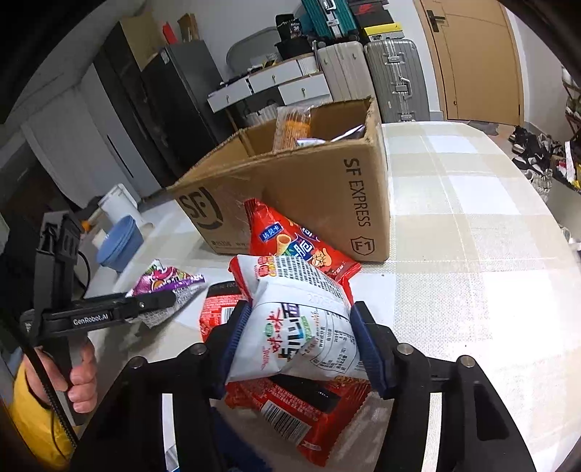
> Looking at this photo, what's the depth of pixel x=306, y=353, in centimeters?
roughly 9 cm
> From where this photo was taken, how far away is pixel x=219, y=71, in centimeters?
roughly 157 cm
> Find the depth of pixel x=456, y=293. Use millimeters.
roughly 130 mm
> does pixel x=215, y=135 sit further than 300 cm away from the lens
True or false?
false
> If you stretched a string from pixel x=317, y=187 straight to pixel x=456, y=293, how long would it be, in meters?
roughly 0.12 m
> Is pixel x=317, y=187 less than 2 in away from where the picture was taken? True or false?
false
